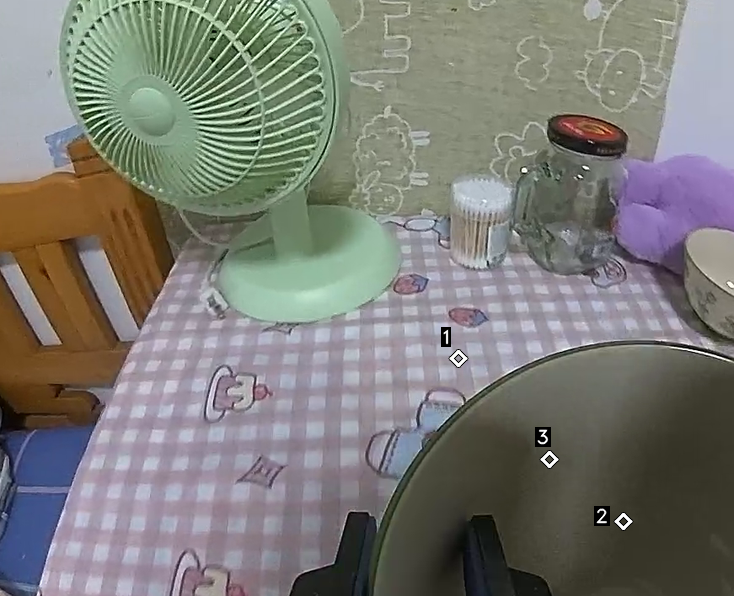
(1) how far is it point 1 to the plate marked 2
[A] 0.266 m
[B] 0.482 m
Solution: A
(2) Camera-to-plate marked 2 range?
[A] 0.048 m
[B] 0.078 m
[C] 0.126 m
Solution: C
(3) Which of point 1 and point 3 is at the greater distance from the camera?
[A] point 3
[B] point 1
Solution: B
